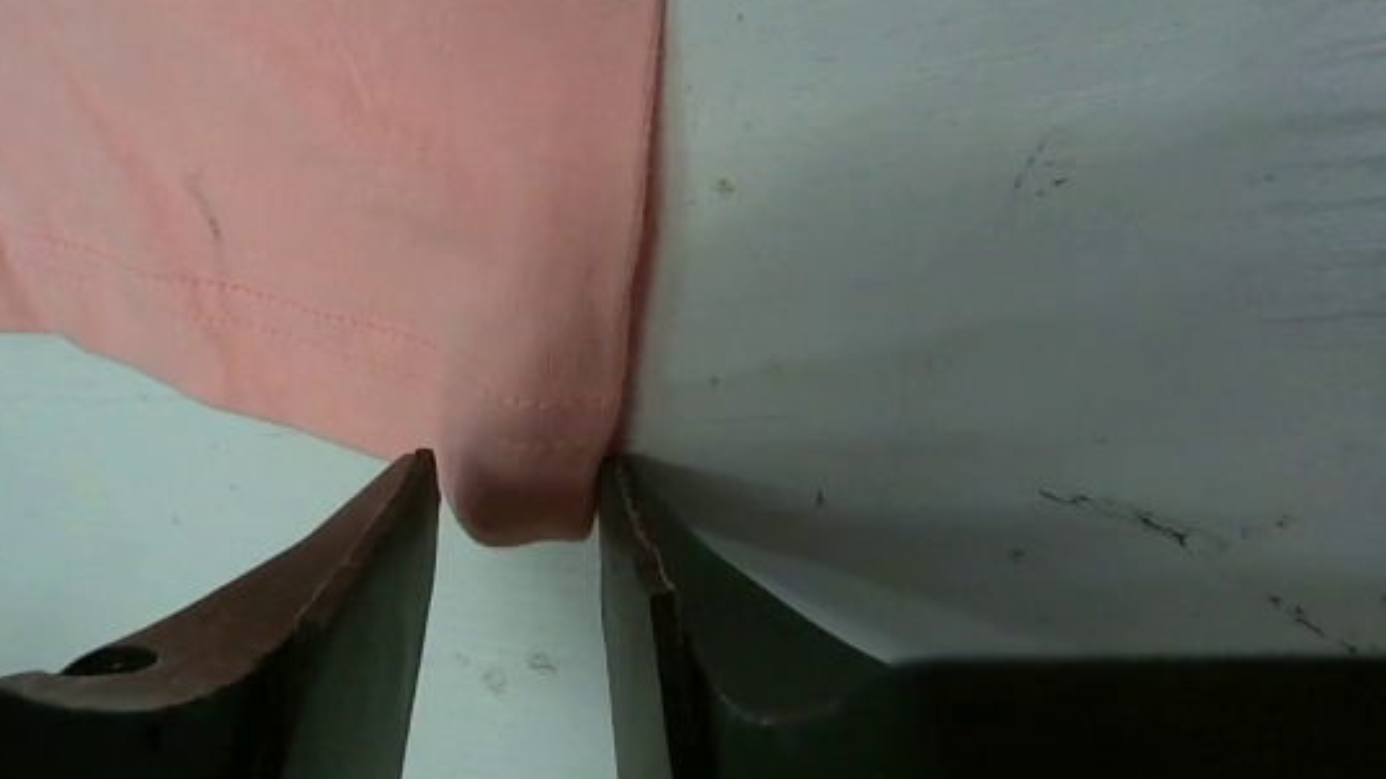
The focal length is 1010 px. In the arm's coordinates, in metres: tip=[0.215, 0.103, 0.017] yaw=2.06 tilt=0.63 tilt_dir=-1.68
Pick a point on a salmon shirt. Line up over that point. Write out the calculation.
Salmon shirt: pixel (254, 45)
Spot straight below the gripper: (527, 472)
Offset right in the image ≈ -0.046 m
Offset up in the image ≈ 0.056 m
Image right, in the arm's axes = (cos(yaw), sin(yaw)) = (cos(2.06), sin(2.06)) = (-0.470, 0.883)
Image up, in the arm's axes = (-sin(yaw), cos(yaw)) = (-0.883, -0.470)
Move = offset right · image right + offset up · image up = -0.046 · (-0.470, 0.883) + 0.056 · (-0.883, -0.470) = (-0.028, -0.067) m
Goal = tip + move = (0.215, 0.103) + (-0.028, -0.067) = (0.187, 0.036) m
Distance to move = √((-0.028)² + (-0.067)²) = 0.073 m
Lined up before moving (within 0.02 m)? 0.073 ≥ 0.02, so no
